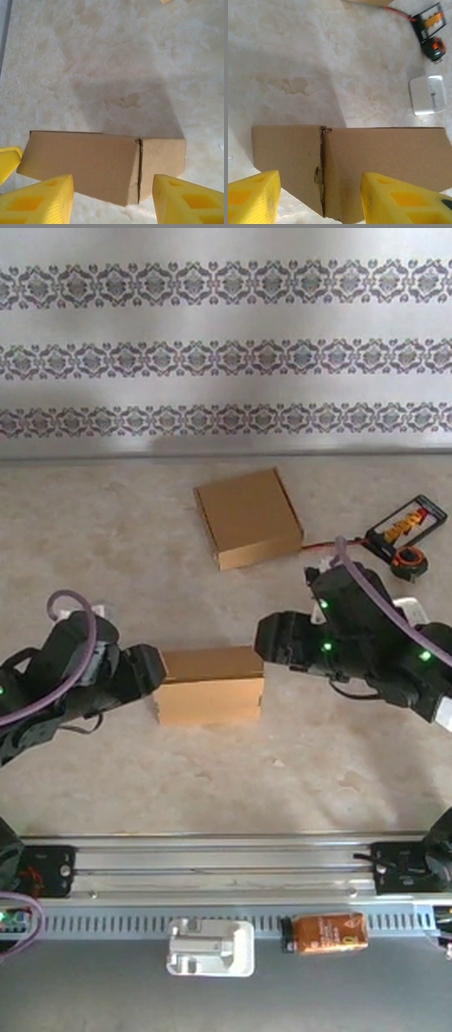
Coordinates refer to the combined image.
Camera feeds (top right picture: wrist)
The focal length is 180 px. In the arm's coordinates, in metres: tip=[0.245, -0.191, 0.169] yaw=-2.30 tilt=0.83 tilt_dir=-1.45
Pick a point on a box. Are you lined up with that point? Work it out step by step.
Box: pixel (369, 159)
Where the gripper would land, going straight down: (245, 155)
Gap right in the image ≈ 0.039 m
Gap up in the image ≈ 0.008 m (measured in the arm's xy plane; from this camera angle, the point appears below the landing spot)
Image right, in the arm's axes = (cos(yaw), sin(yaw)) = (cos(-2.30), sin(-2.30)) = (-0.666, -0.746)
Image up, in the arm's axes = (-sin(yaw), cos(yaw)) = (0.746, -0.666)
Move = gap right × image right + gap up × image up = 0.039 × (-0.666, -0.746) + 0.008 × (0.746, -0.666) = (-0.020, -0.034) m
Target = tip + move = (0.245, -0.191) + (-0.020, -0.034) = (0.225, -0.225) m
Length of the move = √((-0.020)² + (-0.034)²) = 0.039 m
Lined up (within 0.02 m)? 0.039 ≥ 0.02, so no
